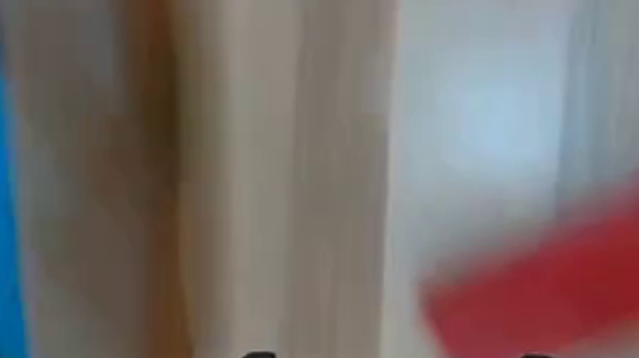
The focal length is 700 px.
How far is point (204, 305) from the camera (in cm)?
21.2
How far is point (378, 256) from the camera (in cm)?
18.8
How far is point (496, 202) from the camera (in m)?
0.174
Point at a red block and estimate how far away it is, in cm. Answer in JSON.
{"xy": [562, 281], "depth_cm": 15.7}
